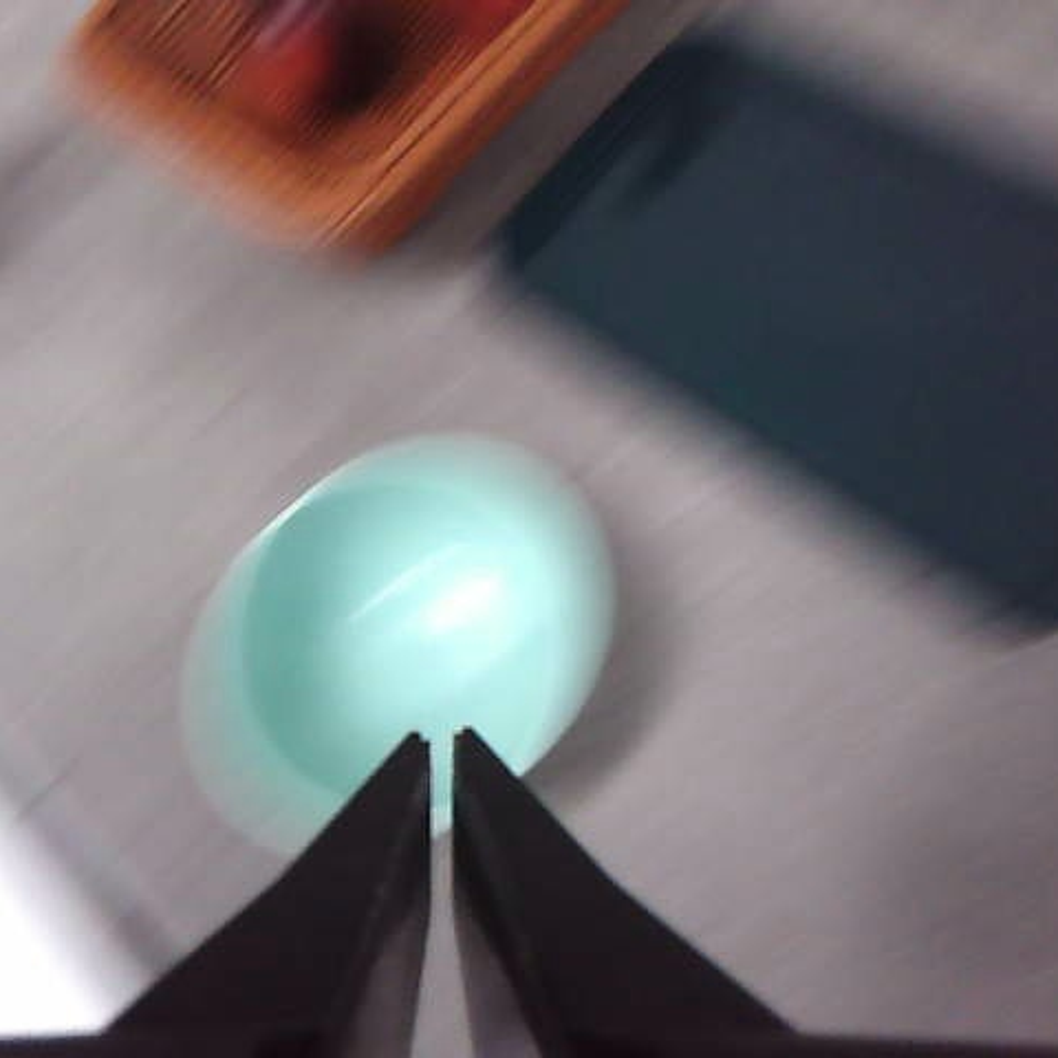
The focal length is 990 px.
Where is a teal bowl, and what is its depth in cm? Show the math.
Pixel: (402, 635)
Opposite edges: (182, 705), (607, 556)
Size in the image = sqrt((607 - 182)**2 + (705 - 556)**2) = 450 px
Actual size ~ 16.8 cm
Distance from the camera = focal length * actual size / size in the image = 990 * 16.8 / 450 = 37.0 cm
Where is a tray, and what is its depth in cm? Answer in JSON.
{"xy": [838, 331], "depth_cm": 38.3}
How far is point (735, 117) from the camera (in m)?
0.434
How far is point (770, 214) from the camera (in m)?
0.411
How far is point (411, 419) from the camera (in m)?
0.409
